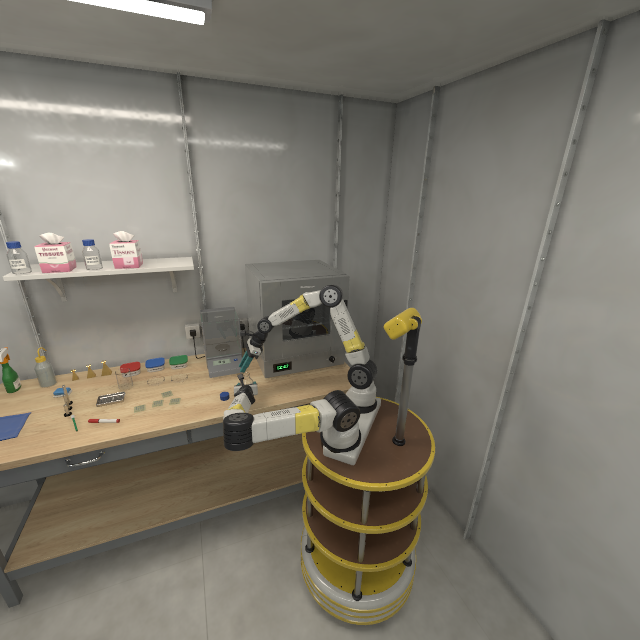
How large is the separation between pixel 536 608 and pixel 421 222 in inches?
81.17

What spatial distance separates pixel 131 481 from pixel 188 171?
1832 millimetres

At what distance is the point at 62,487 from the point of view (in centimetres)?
192.7

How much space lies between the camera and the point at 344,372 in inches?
77.82

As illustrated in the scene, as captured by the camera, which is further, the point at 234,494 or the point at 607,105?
the point at 234,494

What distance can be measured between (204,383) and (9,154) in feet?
4.618

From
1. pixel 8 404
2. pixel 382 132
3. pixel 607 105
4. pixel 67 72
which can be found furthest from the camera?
pixel 382 132

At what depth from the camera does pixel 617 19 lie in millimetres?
1041

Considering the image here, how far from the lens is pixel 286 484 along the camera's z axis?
197.8 centimetres

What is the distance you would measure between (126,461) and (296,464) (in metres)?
1.094

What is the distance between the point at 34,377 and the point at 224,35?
199.8 centimetres

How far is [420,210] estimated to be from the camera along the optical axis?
1.967 metres

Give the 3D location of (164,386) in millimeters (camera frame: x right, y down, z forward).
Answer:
(-850, 364, 1800)

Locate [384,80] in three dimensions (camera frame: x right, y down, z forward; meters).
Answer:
(0.328, -1.217, 1.671)

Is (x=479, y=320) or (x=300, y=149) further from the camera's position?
(x=300, y=149)

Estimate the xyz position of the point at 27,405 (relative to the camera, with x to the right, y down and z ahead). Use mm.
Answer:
(-1441, 421, 1621)

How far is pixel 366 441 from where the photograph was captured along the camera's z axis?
1.411m

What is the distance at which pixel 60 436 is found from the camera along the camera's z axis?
4.682 feet

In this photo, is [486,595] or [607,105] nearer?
[607,105]

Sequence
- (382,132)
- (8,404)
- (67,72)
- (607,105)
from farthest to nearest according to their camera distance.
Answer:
(382,132)
(8,404)
(67,72)
(607,105)

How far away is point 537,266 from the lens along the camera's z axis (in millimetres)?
1338

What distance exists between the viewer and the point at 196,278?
202.0 cm

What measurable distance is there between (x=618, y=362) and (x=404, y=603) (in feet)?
4.680
